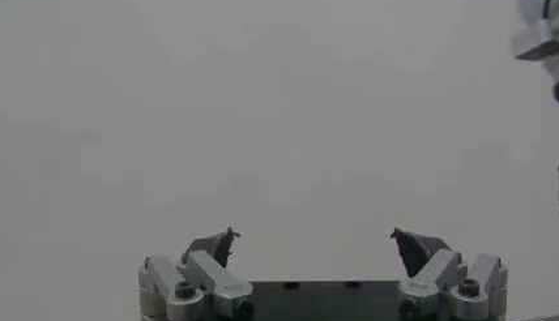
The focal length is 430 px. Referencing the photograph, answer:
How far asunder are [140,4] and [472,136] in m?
0.588

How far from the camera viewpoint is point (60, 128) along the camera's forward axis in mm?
670

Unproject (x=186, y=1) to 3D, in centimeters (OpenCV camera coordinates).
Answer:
(-15.1, -25.7, 68.8)

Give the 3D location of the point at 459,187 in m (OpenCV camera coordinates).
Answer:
(0.296, 0.044, 0.700)

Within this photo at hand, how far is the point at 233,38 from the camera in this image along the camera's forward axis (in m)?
0.696

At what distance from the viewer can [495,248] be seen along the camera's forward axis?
68.2cm

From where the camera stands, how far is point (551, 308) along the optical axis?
0.668 meters

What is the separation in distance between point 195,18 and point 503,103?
54.1 centimetres

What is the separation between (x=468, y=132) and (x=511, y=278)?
0.242m

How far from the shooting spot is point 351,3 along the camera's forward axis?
0.709 meters

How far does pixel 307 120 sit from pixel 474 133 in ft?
0.940

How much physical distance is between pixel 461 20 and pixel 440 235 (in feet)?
1.214

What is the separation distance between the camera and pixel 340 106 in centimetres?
70.5

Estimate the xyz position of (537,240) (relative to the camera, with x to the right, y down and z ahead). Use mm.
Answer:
(420, 131, 690)

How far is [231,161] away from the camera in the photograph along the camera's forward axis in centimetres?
68.7

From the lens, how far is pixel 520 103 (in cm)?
72.8

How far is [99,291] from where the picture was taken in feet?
2.147

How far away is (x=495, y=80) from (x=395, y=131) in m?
0.205
